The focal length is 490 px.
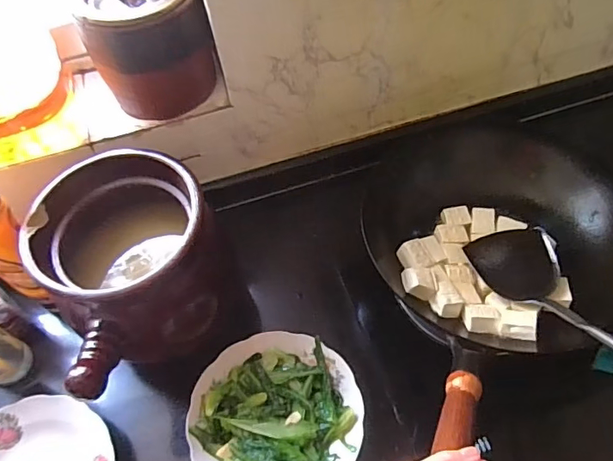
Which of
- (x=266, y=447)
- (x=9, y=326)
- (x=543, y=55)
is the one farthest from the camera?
(x=543, y=55)

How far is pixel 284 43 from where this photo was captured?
0.611m

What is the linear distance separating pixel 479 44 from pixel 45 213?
62.6 cm

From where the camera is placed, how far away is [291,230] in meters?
1.044

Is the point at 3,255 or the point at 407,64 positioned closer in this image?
the point at 3,255

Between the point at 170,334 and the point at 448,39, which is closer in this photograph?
the point at 170,334

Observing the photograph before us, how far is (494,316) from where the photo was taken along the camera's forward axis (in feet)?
1.825

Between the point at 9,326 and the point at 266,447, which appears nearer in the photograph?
the point at 266,447

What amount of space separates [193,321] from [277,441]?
17.3 centimetres

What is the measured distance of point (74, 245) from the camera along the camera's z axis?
1.851ft

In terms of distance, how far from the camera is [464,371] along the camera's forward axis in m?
0.433

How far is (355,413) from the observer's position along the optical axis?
0.558 metres

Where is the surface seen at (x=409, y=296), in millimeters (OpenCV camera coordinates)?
(122, 78, 580)

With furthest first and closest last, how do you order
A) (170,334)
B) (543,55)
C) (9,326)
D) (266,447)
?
(543,55)
(9,326)
(170,334)
(266,447)

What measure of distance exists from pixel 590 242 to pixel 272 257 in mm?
606

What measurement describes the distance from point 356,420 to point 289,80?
43.5 centimetres

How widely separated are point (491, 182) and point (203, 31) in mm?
398

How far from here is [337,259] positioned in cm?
105.9

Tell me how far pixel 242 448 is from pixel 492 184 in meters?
0.442

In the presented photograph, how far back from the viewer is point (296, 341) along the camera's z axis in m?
0.618

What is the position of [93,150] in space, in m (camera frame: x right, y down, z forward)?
(-0.278, -0.103, 0.647)

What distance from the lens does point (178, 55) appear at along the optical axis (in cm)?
59.1

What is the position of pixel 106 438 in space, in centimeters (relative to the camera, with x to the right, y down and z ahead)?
(-23.8, 24.7, 57.5)
